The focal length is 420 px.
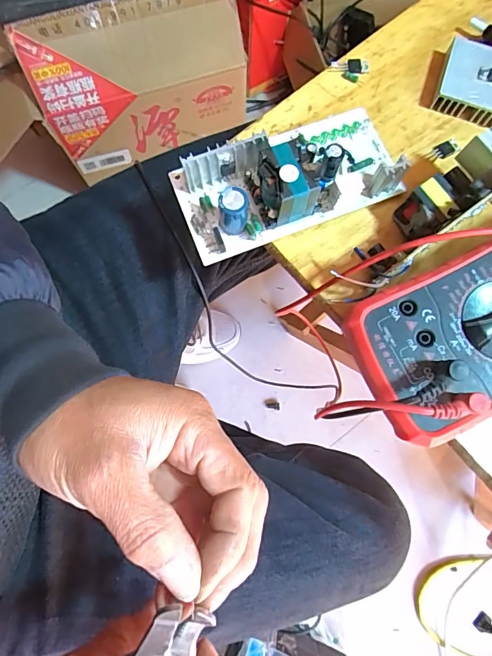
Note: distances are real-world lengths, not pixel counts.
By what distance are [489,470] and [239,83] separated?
637 millimetres

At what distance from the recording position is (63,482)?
185 millimetres

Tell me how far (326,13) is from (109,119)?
51.9cm

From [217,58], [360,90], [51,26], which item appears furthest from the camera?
[217,58]

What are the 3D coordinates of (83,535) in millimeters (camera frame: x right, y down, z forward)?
(-125, 159, 333)

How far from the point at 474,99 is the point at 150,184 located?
262 mm

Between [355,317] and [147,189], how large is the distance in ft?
0.749

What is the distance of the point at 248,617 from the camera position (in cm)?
36.1

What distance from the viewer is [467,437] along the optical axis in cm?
25.8

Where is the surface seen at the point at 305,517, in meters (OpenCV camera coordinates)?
(0.054, 0.171, 0.390)

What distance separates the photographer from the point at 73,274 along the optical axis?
1.180 ft

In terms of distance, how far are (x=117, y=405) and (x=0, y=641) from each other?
0.264 m

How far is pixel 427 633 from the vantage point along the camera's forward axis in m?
0.722

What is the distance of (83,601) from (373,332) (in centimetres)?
30.3

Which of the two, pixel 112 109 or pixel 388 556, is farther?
pixel 112 109

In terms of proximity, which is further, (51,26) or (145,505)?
(51,26)

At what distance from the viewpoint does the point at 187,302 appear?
1.247 feet

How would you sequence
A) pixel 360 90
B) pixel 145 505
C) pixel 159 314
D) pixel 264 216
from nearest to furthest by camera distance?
pixel 145 505 < pixel 264 216 < pixel 360 90 < pixel 159 314

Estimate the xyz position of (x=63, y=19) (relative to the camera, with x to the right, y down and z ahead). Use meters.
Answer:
(-0.236, -0.401, 0.530)

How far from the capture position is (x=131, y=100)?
24.22 inches

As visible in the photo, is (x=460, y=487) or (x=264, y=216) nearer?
(x=264, y=216)

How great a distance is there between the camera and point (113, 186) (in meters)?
0.378

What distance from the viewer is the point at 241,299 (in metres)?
0.848
